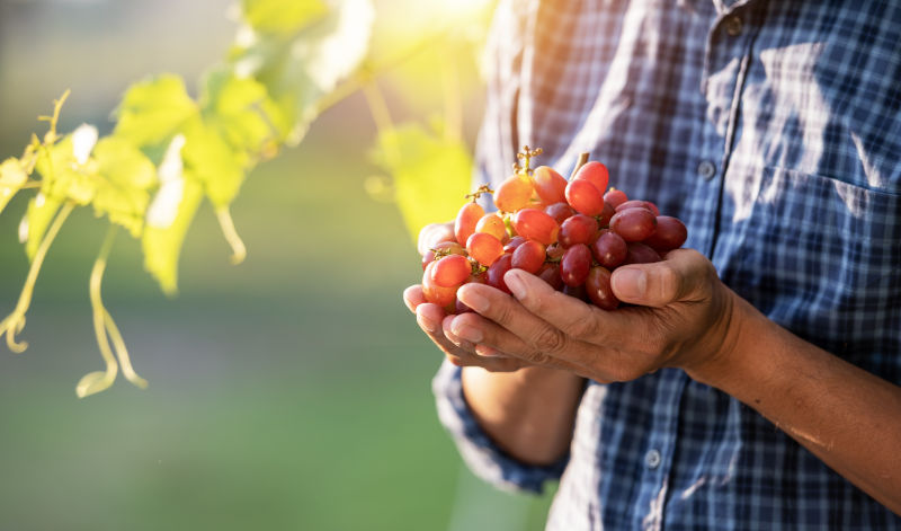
Please, the length of the bunch of red grape?
=> 15.0 centimeters
Estimate the distance between the camera and the bunch of red grape.
=> 74.0 centimeters
